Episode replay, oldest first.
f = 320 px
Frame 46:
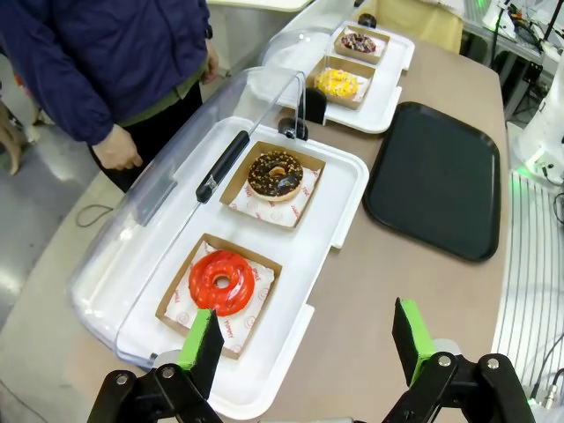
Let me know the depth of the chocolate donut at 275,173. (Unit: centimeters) ~54.0 cm
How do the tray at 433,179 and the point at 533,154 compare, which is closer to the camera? the tray at 433,179
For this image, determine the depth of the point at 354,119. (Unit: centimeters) ~60.0 cm
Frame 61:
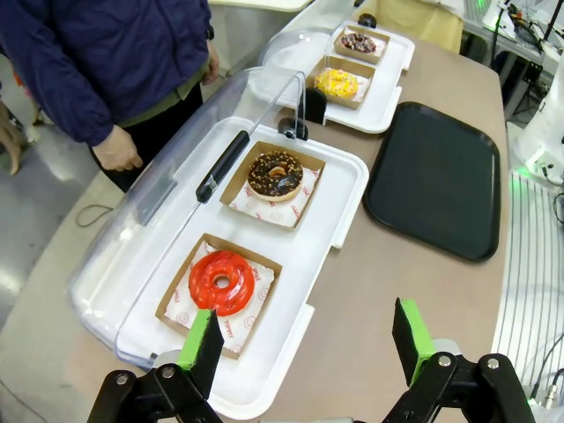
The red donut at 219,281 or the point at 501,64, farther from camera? the point at 501,64
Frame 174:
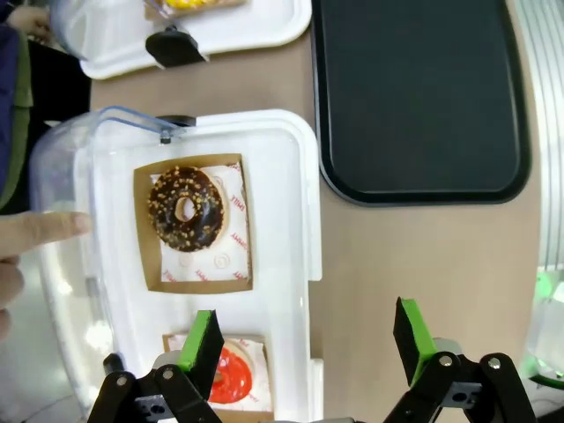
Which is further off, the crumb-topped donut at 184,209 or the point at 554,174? the point at 554,174
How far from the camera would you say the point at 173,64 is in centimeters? ~34.5 cm
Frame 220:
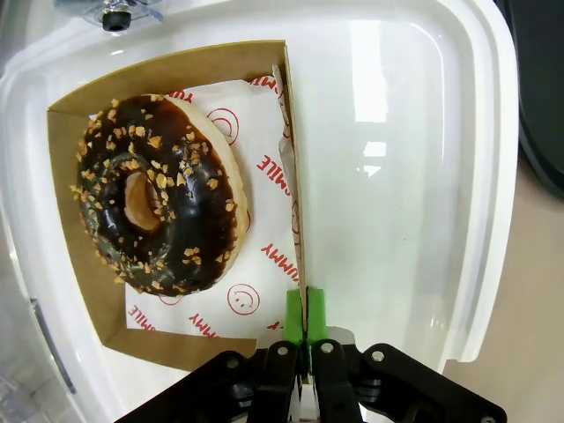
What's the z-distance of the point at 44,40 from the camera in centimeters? ~13.1 cm
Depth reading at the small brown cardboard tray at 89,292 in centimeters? ~15.7 cm
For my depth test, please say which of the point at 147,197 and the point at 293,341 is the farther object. the point at 147,197
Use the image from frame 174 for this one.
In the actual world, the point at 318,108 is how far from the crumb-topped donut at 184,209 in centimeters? ~18.2 cm
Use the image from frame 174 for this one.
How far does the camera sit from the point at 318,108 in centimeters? ~32.9 cm
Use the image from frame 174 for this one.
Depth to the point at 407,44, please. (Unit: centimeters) ~31.8 cm
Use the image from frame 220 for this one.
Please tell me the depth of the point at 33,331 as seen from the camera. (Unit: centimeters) ~19.2 cm
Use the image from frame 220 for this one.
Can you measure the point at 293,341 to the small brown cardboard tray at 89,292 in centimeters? ~12.5 cm
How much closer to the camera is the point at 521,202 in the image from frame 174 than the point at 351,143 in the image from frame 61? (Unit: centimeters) 28.1 cm
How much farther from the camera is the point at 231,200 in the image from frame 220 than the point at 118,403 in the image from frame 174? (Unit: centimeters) 4.4 cm
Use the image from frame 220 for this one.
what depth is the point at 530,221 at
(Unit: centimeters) ~12.5 cm
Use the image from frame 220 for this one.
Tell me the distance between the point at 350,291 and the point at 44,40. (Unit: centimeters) ~22.8 cm
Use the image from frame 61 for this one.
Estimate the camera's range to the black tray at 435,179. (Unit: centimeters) ~55.8 cm
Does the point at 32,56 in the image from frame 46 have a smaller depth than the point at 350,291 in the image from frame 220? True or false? false
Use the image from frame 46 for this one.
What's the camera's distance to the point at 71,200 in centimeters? ~164.4 cm
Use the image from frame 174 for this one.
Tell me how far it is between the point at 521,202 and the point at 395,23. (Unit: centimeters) ~26.8 cm
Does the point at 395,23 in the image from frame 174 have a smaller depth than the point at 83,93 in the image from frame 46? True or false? true
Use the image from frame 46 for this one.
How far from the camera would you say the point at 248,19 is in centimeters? ~167.6 cm
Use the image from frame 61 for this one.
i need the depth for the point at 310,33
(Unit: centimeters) ~51.7 cm
